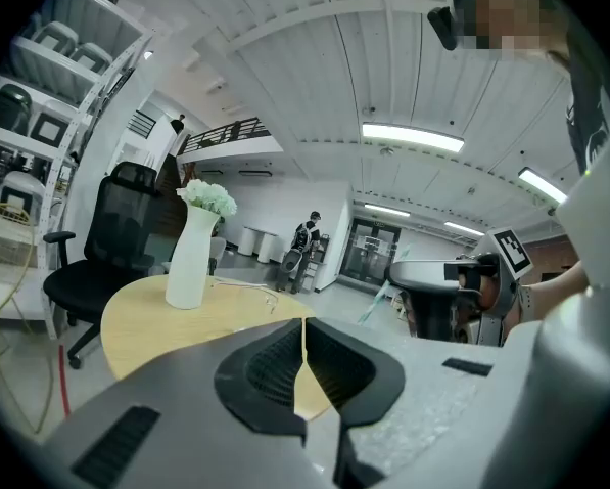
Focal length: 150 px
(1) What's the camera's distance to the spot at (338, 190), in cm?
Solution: Approx. 371.9 cm
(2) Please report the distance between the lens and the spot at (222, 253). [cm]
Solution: Approx. 136.7 cm
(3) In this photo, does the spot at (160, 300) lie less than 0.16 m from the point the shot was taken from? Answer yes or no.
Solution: No
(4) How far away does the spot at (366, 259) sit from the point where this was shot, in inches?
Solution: Approx. 212.8 in
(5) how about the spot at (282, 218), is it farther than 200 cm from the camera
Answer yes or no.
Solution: Yes
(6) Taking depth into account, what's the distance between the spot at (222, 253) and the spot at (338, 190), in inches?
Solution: Approx. 126.2 in
